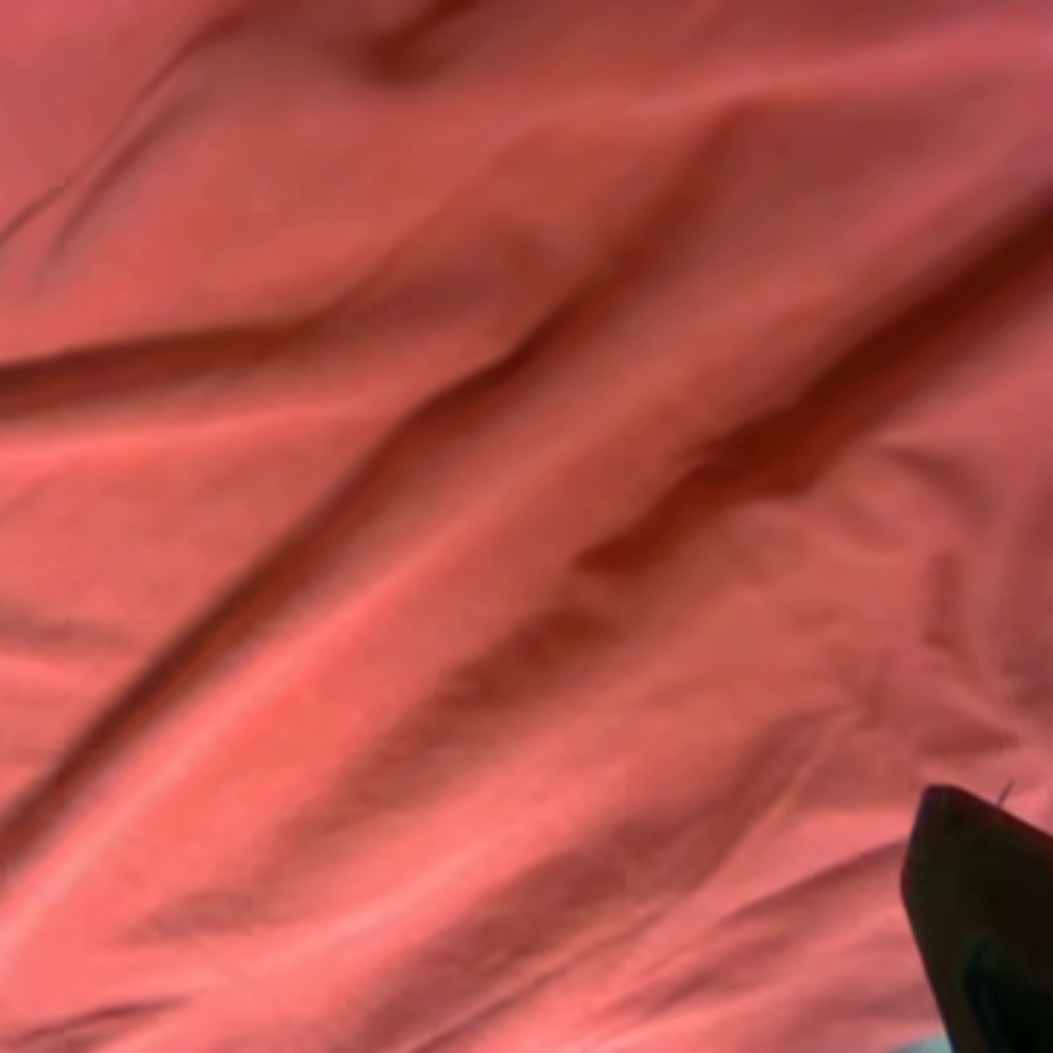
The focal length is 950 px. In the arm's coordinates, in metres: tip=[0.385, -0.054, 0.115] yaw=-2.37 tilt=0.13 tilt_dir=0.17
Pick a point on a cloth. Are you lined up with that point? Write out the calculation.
Cloth: pixel (416, 454)
Where the gripper would land: (493, 480)
Error right in the image ≈ -0.017 m
Error up in the image ≈ 0.005 m
Image right, in the arm's axes = (cos(yaw), sin(yaw)) = (cos(-2.37), sin(-2.37)) = (-0.717, -0.697)
Image up, in the arm's axes = (-sin(yaw), cos(yaw)) = (0.697, -0.717)
Move = error right × image right + error up × image up = -0.017 × (-0.717, -0.697) + 0.005 × (0.697, -0.717) = (0.016, 0.008) m
Target = tip + move = (0.385, -0.054) + (0.016, 0.008) = (0.401, -0.046) m
Length of the move = √(0.016² + 0.008²) = 0.018 m
Lined up (within 0.02 m)? 0.018 < 0.02, so yes
